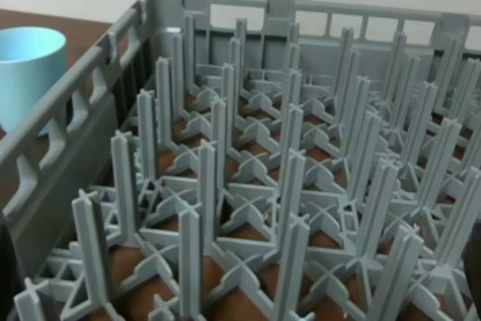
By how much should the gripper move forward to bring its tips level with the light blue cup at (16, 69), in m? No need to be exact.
about 0.26m
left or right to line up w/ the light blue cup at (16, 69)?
left
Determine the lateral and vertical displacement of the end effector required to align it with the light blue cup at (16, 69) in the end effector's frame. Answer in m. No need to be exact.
left 0.18m, down 0.05m
